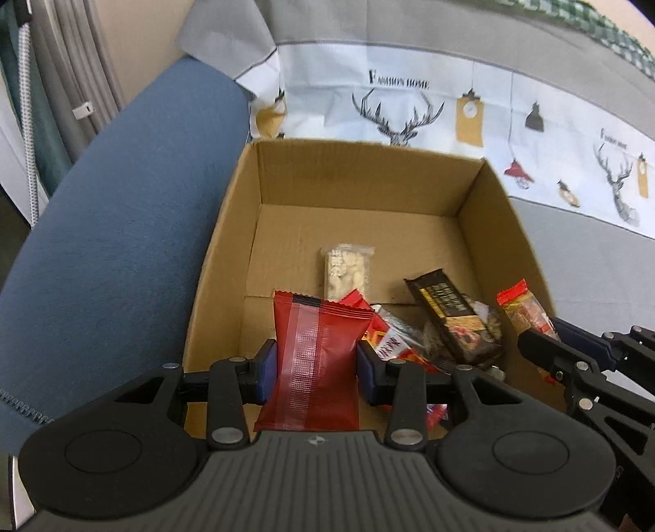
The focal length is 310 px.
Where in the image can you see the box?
[229, 253]

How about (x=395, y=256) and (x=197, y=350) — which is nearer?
(x=197, y=350)

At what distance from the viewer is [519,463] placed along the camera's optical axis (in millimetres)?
43

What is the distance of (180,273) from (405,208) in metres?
0.278

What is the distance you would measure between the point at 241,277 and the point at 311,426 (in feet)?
0.647

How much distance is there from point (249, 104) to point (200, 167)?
205mm

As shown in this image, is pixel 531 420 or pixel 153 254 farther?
pixel 153 254

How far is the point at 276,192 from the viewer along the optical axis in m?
0.362

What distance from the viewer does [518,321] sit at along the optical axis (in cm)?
15.1

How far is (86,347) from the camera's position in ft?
0.507

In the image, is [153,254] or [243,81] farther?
[243,81]

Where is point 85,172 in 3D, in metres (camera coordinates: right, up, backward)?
(-0.233, 0.101, -0.227)

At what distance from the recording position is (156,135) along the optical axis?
10.79 inches

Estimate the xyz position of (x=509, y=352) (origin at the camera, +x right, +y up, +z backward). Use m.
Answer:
(0.189, -0.079, -0.252)

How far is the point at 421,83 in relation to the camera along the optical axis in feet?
1.575

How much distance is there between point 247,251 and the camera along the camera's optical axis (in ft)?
1.060

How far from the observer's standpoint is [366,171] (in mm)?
331

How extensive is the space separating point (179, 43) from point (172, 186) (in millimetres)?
373
